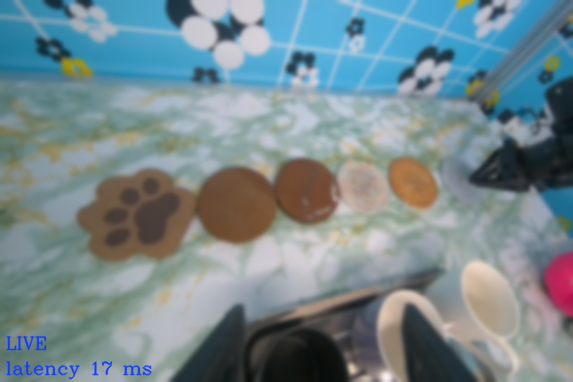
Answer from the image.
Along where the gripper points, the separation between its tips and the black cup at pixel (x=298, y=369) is 4 inches.
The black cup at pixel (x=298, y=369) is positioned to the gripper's left.
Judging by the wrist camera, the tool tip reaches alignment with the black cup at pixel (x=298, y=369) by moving down.
